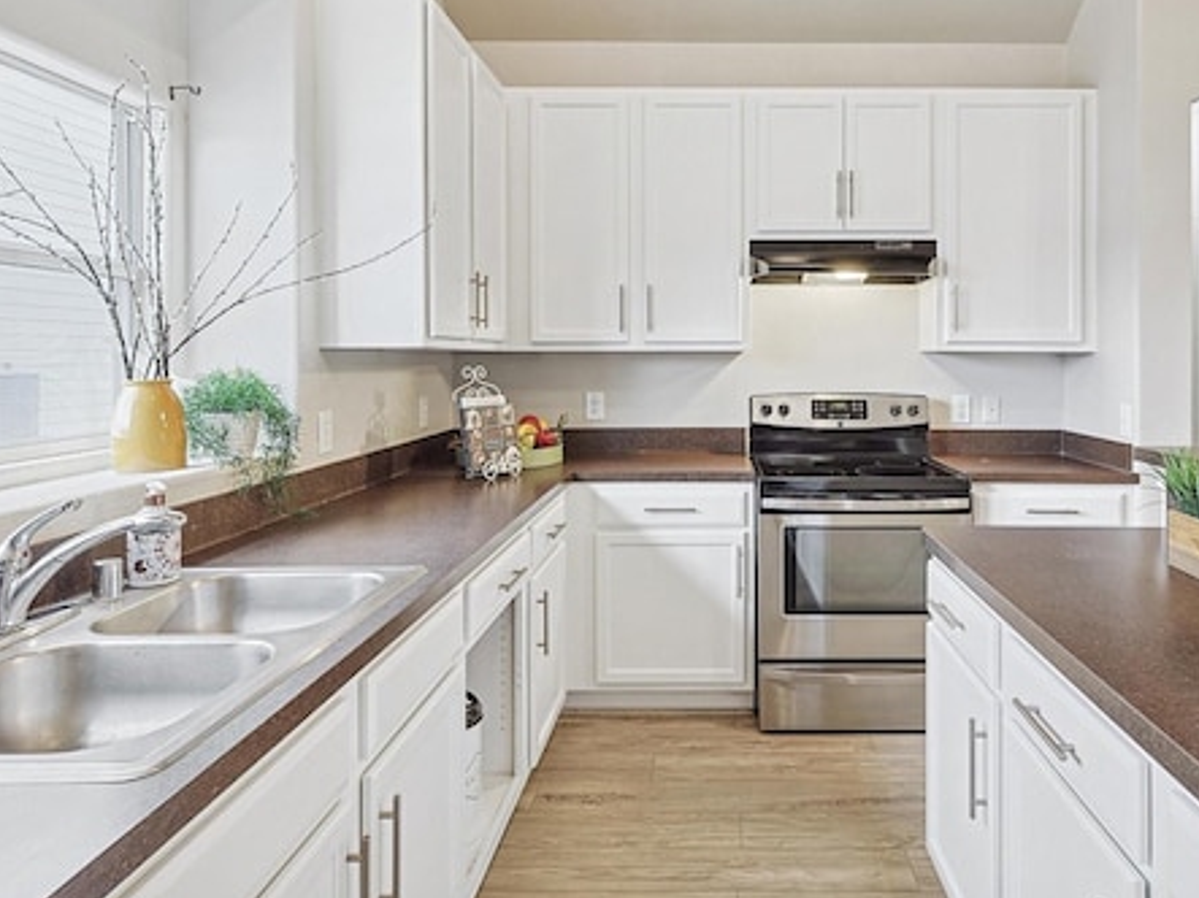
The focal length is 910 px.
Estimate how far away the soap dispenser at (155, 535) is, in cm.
161.8
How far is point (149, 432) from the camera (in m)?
1.835
